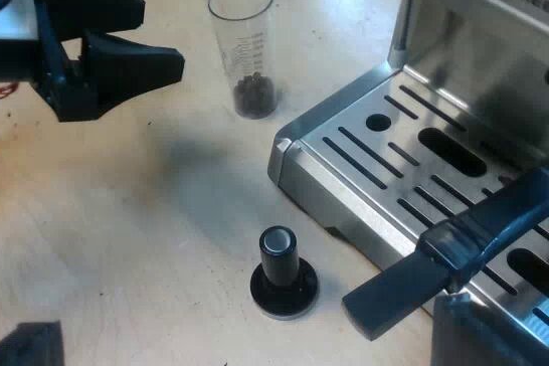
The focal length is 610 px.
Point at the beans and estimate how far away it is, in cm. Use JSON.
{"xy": [254, 95], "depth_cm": 54.3}
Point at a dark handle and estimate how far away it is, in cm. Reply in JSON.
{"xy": [428, 276], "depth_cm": 27.9}
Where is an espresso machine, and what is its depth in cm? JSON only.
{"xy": [308, 145], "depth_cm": 46.6}
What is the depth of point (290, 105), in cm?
57.1
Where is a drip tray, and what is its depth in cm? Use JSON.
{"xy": [388, 135], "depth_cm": 46.2}
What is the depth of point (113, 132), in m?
0.583
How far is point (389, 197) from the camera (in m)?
0.429
